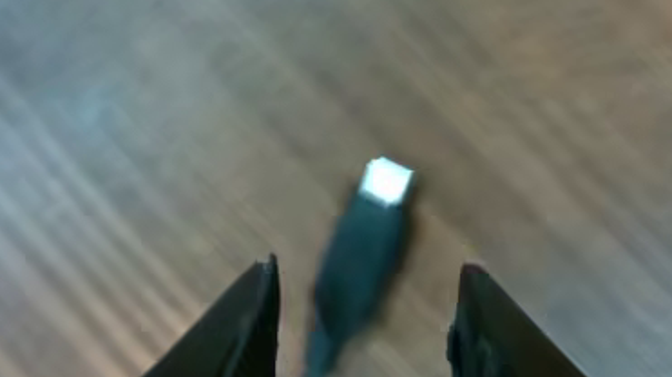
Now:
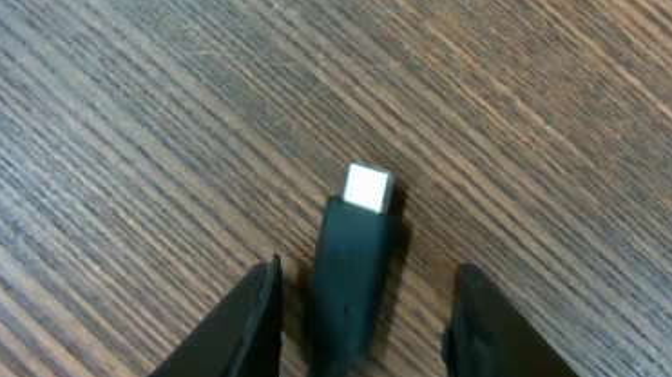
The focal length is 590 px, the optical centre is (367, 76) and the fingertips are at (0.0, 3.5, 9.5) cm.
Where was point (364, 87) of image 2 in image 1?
[454, 94]
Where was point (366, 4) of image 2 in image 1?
[465, 20]
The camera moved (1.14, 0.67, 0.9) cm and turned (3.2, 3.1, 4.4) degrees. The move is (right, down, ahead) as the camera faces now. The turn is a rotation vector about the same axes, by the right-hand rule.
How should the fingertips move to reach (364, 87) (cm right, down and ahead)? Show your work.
Same point in image 1: (454, 94)
Lens distortion: small
With the camera's turn undone = (454, 94) rotated by (-3.2, -3.1, -4.4) degrees = (424, 121)
Shift in x = 424 - 364 = 60 px
Pixels from centre = 424 - 367 = 57 px
Depth = (focal length * move right - pixels from centre * move ahead) / shift = (590 * 1.14 - 57 * 0.9) / 60 = (672.6 - 51.3) / 60 = 621.3 / 60 = 10.4 cm
Right of the camera = (x - centre x) * depth / focal length = (364 - 367) * 10.4 / 590 = -0.1 cm
Down from the camera = (y - centre y) * depth / focal length = (87 - 76) * 10.4 / 590 = 0.2 cm
From the fingertips = (right, down, depth) - fingertips = (-0.1, 0.2, 10.4) - (0.0, 3.5, 9.5) = (-0.1, -3.3, 0.9) cm
Between the fingers? no
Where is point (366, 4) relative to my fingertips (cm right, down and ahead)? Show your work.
Same point in image 1: (465, 20)
Lens distortion: small
With the camera's turn undone = (465, 20) rotated by (-3.2, -3.1, -4.4) degrees = (429, 47)
Shift in x = 429 - 366 = 63 px
Pixels from centre = 429 - 367 = 62 px
Depth = (focal length * move right - pixels from centre * move ahead) / shift = (590 * 1.14 - 62 * 0.9) / 63 = (672.6 - 55.8) / 63 = 616.8 / 63 = 9.8 cm
Right of the camera = (x - centre x) * depth / focal length = (366 - 367) * 9.8 / 590 = 0.0 cm
Down from the camera = (y - centre y) * depth / focal length = (4 - 76) * 9.8 / 590 = -1.2 cm
From the fingertips = (right, down, depth) - fingertips = (0.0, -1.2, 9.8) - (0.0, 3.5, 9.5) = (0.0, -4.7, 0.3) cm
Between the fingers? no
